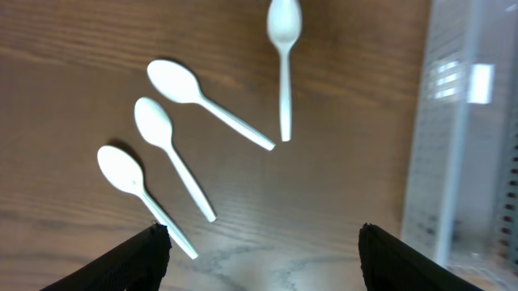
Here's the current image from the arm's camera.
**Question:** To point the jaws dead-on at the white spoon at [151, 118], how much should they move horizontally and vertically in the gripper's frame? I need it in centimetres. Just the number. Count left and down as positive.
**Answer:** [+12.8, +3.4]

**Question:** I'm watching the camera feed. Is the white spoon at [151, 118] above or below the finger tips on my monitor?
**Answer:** above

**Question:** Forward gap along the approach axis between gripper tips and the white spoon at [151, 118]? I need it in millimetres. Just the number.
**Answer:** 220

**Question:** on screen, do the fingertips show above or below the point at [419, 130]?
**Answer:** below

